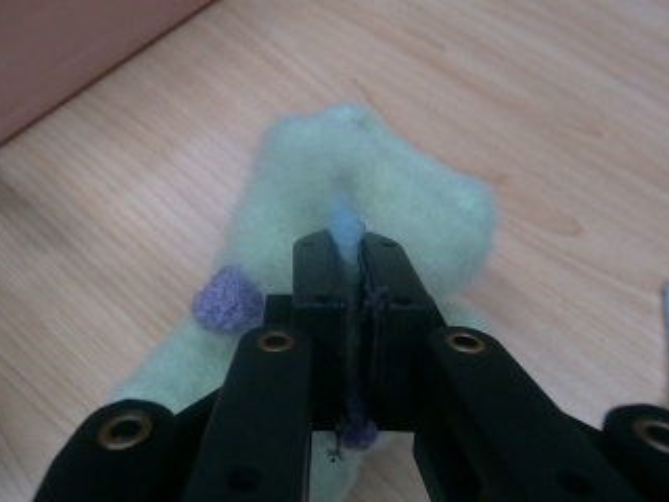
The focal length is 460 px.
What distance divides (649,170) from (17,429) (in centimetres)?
31.5

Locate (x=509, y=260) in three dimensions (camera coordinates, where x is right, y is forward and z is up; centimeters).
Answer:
(8.0, 21.6, -0.4)

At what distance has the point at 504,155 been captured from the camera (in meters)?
0.243

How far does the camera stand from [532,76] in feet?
0.892

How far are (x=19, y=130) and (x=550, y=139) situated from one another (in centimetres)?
27.6

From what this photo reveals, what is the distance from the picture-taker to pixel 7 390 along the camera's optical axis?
0.546 ft

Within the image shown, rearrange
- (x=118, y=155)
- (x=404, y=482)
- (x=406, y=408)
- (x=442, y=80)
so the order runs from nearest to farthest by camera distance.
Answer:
(x=406, y=408) < (x=404, y=482) < (x=118, y=155) < (x=442, y=80)

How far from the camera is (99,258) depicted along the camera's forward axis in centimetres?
19.4

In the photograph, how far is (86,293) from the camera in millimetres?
186

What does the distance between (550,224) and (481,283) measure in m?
0.050

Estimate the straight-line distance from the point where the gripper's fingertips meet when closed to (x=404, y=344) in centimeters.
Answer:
4.2

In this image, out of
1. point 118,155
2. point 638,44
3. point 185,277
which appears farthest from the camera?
point 638,44

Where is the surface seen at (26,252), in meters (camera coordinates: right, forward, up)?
(-0.138, 0.191, 0.000)

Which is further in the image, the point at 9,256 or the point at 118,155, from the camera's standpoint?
the point at 118,155

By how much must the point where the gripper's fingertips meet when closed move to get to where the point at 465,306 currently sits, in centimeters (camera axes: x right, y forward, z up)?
(5.6, 8.9, -1.8)

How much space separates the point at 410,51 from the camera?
27.1 centimetres

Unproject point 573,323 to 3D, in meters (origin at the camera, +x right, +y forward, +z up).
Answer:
(0.103, 0.206, -0.031)

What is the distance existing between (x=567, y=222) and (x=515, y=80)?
94 millimetres

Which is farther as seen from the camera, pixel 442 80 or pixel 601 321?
pixel 442 80

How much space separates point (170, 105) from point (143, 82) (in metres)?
0.023

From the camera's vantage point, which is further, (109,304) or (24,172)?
(24,172)

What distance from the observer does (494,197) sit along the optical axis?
231 millimetres

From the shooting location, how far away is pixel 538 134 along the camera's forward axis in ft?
0.826

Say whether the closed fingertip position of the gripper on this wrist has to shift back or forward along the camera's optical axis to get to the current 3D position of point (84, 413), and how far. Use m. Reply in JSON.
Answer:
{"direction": "forward", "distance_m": 0.054}

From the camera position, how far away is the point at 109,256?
7.68 inches

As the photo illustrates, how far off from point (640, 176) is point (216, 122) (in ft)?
0.727

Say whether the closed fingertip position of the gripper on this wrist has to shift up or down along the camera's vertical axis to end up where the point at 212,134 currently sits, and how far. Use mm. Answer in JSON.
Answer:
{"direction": "up", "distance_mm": 66}
